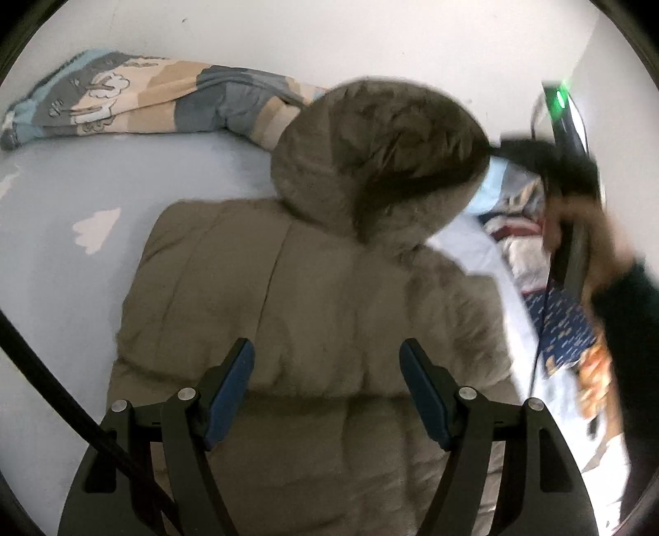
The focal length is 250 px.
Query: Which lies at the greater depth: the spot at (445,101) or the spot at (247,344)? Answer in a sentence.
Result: When the spot at (445,101) and the spot at (247,344) are compared by camera distance, the farther is the spot at (445,101).
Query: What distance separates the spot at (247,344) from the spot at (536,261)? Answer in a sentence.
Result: The spot at (247,344) and the spot at (536,261) sit about 0.843m from each other.
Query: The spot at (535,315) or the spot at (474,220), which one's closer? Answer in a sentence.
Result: Of the spot at (535,315) and the spot at (474,220), the one nearer the lens is the spot at (535,315).
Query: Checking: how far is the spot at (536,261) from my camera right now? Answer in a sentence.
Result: Seen from the camera, the spot at (536,261) lies at a depth of 0.594m.
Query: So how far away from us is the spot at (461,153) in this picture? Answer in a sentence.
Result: The distance between the lens and the spot at (461,153) is 0.278m.
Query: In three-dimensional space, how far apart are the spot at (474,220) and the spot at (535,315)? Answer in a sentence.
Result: As the crow flies, the spot at (474,220) to the spot at (535,315) is 0.357m.
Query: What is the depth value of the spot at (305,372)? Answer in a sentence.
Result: The distance between the lens and the spot at (305,372) is 0.162m.
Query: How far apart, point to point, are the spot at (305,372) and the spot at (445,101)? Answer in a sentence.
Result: Measured in 3D, the distance from the spot at (305,372) to the spot at (445,101) is 0.350m.
